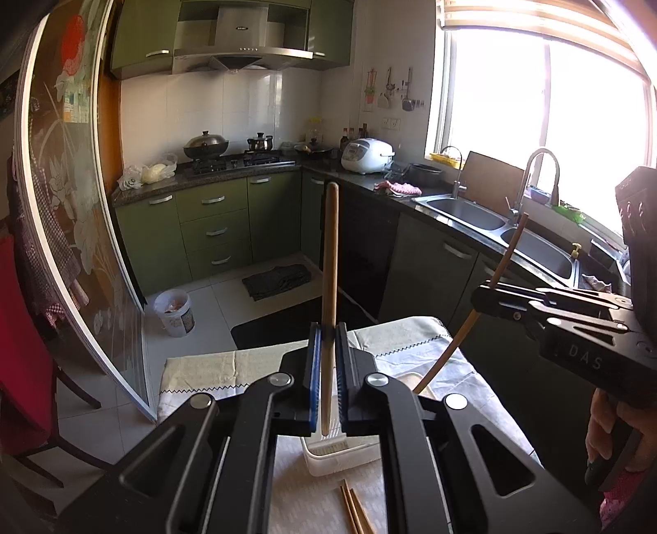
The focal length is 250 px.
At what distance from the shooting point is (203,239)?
150.7 centimetres

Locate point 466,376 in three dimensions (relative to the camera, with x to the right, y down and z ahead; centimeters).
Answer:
(27.5, 21.1, 41.0)

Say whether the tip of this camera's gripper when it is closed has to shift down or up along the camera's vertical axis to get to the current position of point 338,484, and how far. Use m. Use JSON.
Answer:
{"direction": "down", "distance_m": 0.264}

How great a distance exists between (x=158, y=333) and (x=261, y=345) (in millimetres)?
685

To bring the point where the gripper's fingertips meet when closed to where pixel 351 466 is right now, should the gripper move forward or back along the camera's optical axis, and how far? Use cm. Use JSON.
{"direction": "forward", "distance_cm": 13.0}

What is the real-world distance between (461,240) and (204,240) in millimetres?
1462

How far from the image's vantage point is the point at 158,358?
3.730 ft

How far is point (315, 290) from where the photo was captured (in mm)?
1748

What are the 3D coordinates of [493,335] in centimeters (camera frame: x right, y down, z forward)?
(63.4, 25.1, 78.5)

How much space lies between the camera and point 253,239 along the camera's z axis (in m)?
1.728

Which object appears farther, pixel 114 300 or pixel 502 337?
pixel 114 300

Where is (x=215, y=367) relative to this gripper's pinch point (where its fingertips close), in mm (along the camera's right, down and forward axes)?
(-206, 148, 282)

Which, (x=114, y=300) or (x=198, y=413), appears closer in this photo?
(x=198, y=413)

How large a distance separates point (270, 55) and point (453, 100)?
1217mm

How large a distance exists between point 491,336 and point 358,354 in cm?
95.5

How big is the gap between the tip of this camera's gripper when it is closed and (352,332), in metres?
0.398

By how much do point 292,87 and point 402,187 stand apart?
146.8 cm

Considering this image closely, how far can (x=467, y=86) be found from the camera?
1.066m

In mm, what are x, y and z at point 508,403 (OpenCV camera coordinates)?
(753, 556, 727)

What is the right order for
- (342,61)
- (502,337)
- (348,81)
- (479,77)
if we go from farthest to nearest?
(348,81)
(342,61)
(479,77)
(502,337)

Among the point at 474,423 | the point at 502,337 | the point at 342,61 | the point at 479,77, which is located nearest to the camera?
the point at 474,423

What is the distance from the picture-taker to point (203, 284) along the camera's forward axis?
1688 mm

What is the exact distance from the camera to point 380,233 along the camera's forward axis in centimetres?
120.1

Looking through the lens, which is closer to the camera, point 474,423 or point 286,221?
point 474,423

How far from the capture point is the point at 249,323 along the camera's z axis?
4.806ft

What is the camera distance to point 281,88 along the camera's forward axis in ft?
5.604

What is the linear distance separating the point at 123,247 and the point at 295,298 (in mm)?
1203
